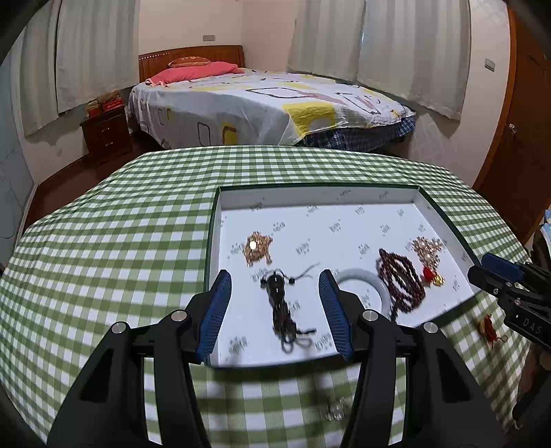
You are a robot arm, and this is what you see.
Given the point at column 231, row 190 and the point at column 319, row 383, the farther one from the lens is the point at column 231, row 190.
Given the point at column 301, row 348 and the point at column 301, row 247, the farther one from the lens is the point at column 301, row 247.
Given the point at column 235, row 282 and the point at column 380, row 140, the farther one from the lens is the point at column 380, row 140.
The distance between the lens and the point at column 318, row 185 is 11.1 inches.
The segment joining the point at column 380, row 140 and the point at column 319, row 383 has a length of 47.3 inches.
